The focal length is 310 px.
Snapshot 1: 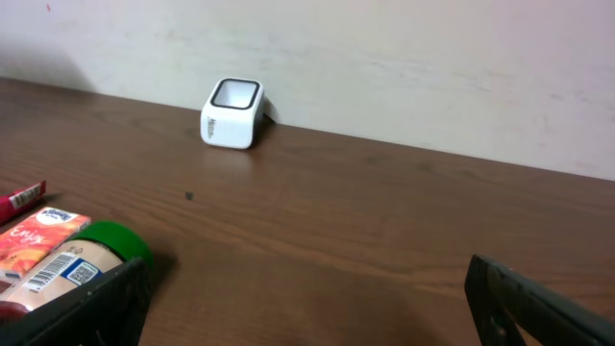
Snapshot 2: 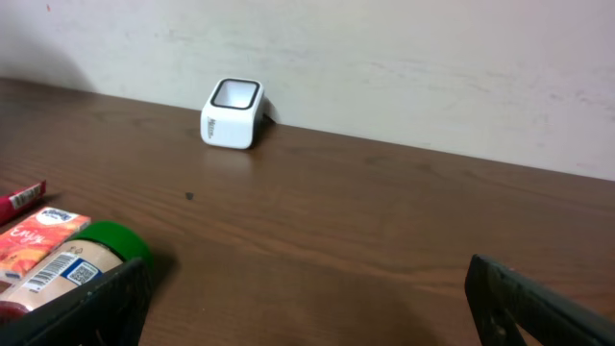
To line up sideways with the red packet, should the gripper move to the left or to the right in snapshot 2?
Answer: left
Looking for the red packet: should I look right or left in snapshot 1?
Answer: left
